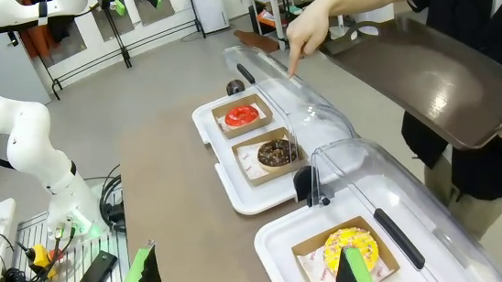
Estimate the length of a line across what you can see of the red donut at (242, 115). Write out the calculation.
Physical size ≈ 8.7 cm
Edge pixels: (226, 120), (257, 110)
Apparent size = √((257 - 226)² + (120 - 110)²) = 33 px
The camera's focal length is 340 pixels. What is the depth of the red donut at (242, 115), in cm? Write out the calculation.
Depth = focal length × physical size / apparent size = 340 × 8.7 / 33 = 89.6 cm
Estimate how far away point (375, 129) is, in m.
2.00
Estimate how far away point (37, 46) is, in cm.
318.0
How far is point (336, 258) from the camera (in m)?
0.52
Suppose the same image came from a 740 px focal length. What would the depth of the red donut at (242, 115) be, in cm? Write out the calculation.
Depth = focal length × physical size / apparent size = 740 × 8.7 / 33 = 195.1 cm
